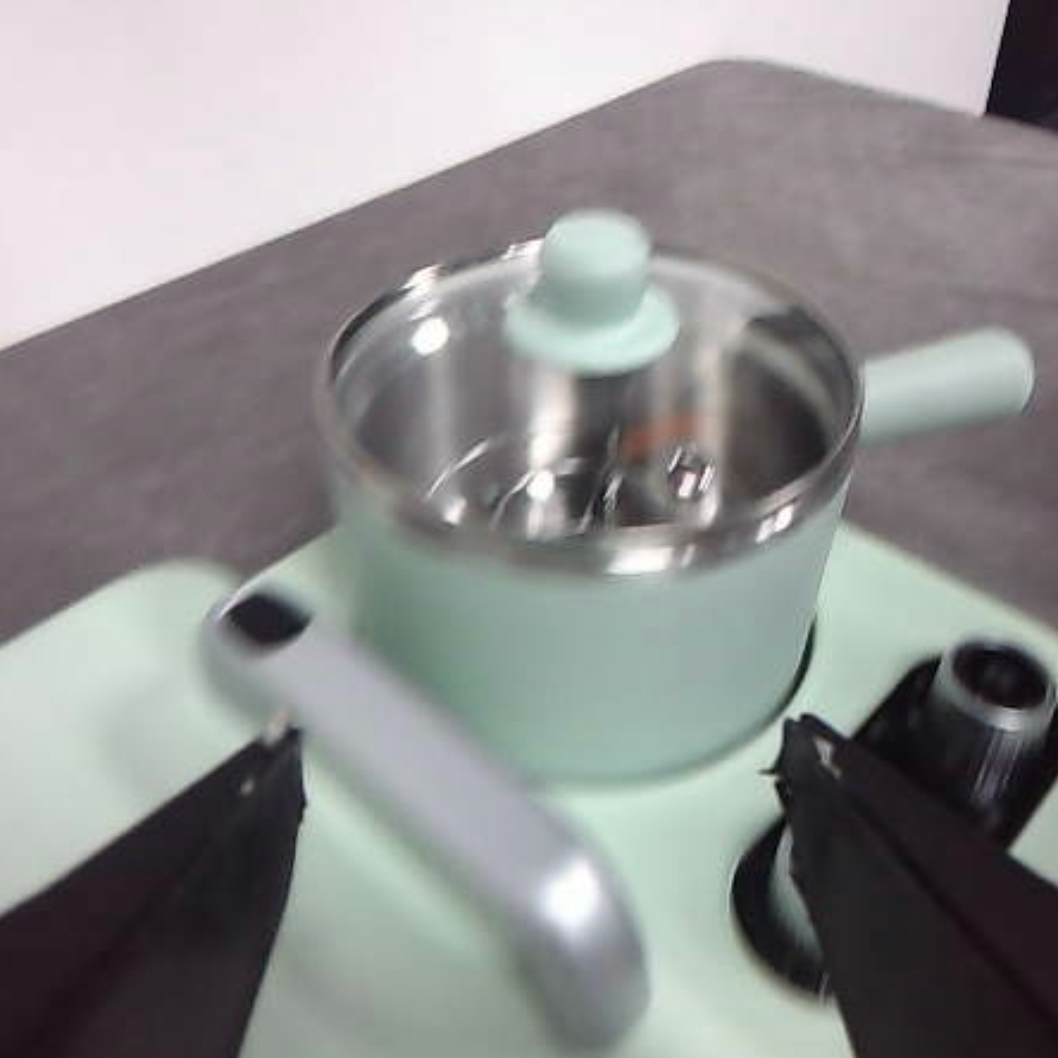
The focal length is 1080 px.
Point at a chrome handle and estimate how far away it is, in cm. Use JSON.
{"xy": [444, 792], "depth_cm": 23.2}
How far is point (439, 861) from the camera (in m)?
0.23
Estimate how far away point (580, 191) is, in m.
0.76
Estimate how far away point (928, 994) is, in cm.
8.5
